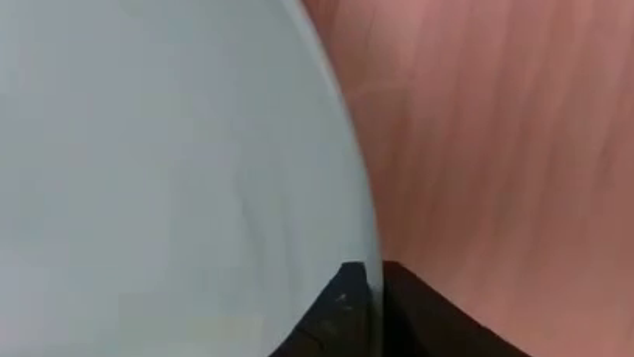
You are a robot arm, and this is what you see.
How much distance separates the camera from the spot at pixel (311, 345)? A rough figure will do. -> About 7 cm.
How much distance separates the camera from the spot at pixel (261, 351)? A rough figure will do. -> About 14 cm.
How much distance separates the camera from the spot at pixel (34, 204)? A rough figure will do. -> About 15 cm.
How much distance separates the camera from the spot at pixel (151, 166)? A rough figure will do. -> About 14 cm.
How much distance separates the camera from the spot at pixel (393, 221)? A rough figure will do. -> About 12 cm.
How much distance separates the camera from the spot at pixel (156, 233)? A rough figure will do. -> About 14 cm.
